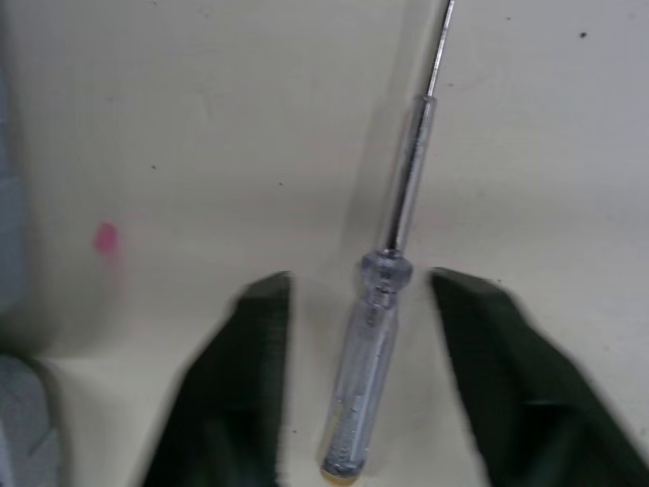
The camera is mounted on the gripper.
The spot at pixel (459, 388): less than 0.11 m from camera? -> yep
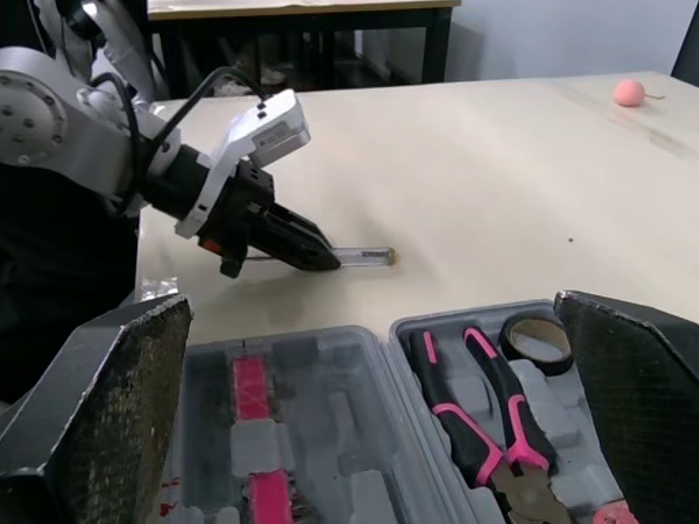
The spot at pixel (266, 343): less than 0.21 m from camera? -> nope
